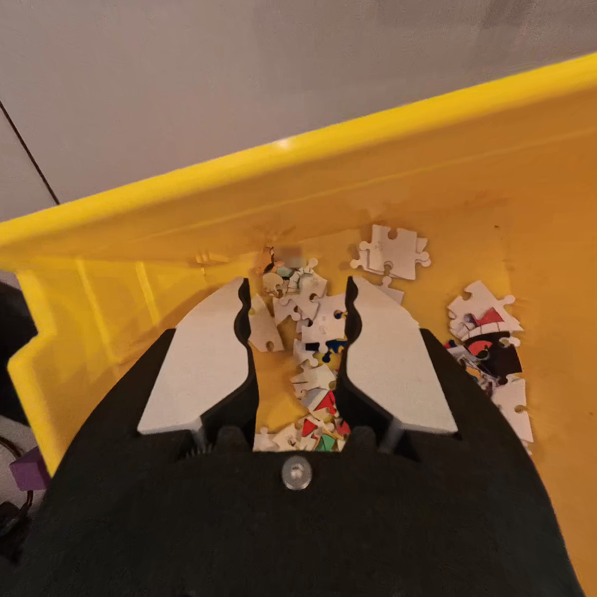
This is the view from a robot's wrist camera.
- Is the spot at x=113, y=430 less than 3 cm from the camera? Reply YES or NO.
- NO
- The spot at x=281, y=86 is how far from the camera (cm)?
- 14.5 cm
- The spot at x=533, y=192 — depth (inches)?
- 4.8 in
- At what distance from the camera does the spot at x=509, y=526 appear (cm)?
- 4.5 cm
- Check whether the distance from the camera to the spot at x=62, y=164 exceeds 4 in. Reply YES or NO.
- YES
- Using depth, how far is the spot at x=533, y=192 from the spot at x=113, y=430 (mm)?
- 191 mm
